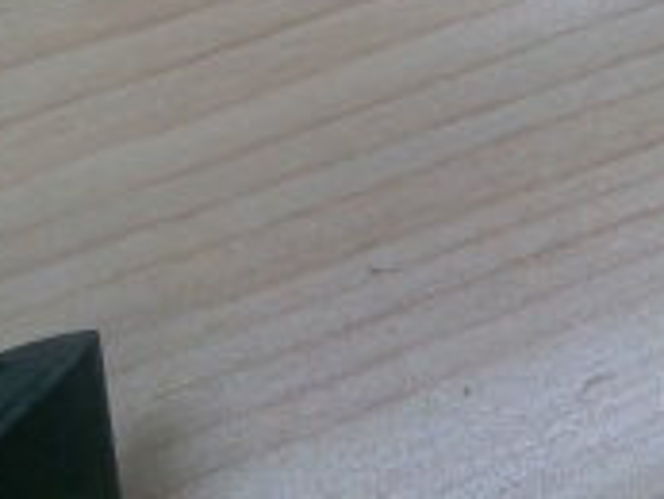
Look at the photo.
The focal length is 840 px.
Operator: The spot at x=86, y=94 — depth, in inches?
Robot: About 5.3in from the camera.
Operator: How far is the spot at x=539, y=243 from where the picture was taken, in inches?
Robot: The spot at x=539, y=243 sits about 4.5in away.
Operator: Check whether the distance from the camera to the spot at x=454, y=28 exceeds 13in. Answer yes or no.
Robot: No.
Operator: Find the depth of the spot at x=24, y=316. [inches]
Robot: It's about 4.6in away.
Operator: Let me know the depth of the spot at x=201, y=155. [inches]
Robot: 5.0in from the camera.
